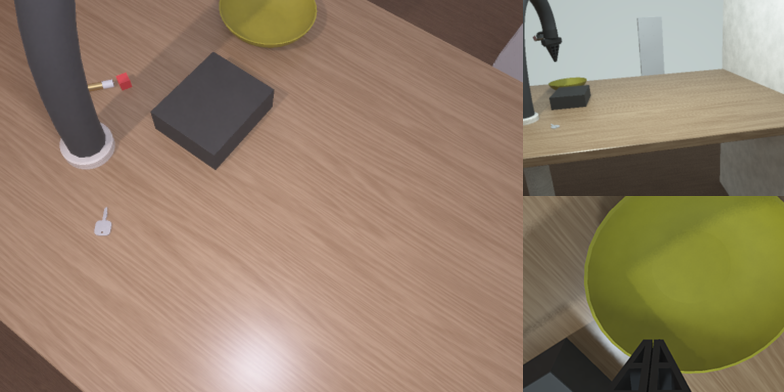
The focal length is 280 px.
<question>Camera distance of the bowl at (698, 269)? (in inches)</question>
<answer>11.2</answer>
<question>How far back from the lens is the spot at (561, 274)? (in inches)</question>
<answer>11.6</answer>
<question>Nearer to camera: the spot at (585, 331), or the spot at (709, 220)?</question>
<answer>spot at (709, 220)</answer>
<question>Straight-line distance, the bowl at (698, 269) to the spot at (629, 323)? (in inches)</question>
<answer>3.5</answer>
